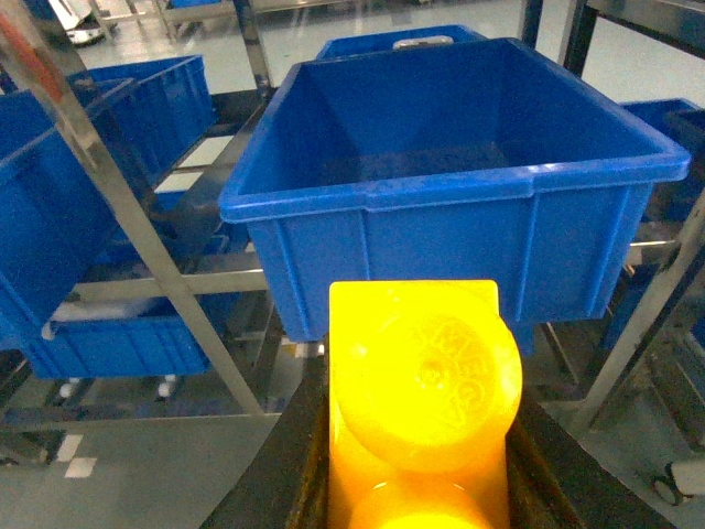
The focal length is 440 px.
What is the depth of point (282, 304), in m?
0.411
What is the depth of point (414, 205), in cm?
32.3
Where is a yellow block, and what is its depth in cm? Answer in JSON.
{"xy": [426, 364], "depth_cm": 6.8}
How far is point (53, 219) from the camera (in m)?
0.539
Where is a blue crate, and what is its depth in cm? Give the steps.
Location: (348, 46)
Edge pixels: (322, 50), (473, 31)
Span in pixels = √((473 − 322)² + (50 − 31)²) = 152 px
True span ≈ 33.5 cm
Distance = focal length × true span ÷ span in pixels = 440 × 33.5 ÷ 152 = 97.0 cm
